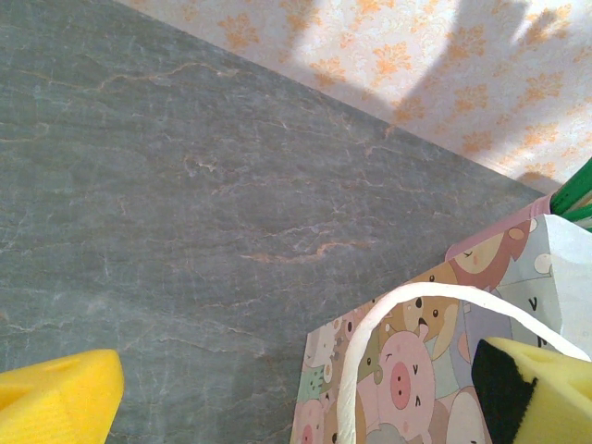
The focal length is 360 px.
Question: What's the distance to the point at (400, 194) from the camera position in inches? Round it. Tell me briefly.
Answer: Estimated at 21 inches.

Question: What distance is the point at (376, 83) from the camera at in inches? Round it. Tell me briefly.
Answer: Approximately 22 inches.

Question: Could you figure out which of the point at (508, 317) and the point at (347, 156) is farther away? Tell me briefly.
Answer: I think the point at (347, 156).

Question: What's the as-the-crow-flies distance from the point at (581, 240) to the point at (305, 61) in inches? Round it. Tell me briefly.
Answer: Close to 18 inches.

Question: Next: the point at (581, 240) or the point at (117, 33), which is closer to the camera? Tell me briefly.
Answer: It looks like the point at (581, 240) is nearer.

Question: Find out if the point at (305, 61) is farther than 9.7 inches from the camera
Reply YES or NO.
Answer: YES

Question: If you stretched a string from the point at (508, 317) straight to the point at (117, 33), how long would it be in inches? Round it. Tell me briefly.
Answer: I get 21 inches.

